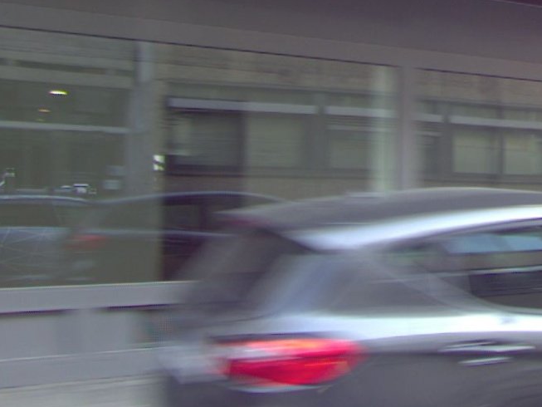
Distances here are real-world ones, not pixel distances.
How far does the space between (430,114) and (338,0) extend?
6638 mm

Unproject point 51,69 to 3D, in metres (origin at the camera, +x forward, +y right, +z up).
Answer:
(11.11, -2.66, 1.63)

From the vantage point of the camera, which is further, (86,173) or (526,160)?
(526,160)

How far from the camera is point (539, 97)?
13249mm

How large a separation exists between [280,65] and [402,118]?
546cm

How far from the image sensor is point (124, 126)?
11.4 metres

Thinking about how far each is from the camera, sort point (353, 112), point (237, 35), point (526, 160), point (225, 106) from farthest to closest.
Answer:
point (225, 106) → point (526, 160) → point (353, 112) → point (237, 35)

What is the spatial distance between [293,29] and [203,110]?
10821 mm

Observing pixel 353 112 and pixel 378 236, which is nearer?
pixel 378 236

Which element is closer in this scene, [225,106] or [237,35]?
[237,35]

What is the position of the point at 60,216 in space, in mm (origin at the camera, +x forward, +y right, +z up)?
(11202, -2573, -150)

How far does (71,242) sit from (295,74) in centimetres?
372

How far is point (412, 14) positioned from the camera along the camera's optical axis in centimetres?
686

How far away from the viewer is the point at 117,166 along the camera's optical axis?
11402 millimetres

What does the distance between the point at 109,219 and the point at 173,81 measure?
1.94m

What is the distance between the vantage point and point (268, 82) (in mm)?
11978

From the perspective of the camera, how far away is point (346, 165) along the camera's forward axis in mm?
12488

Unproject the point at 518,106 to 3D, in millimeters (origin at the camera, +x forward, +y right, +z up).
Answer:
(13083, 4068, 1542)

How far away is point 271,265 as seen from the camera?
320 cm

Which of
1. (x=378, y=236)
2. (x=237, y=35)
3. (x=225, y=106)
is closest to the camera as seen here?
(x=378, y=236)

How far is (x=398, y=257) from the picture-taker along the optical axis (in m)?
2.96

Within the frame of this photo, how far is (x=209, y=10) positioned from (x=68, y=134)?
5.33 m

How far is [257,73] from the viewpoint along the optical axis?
1187 cm
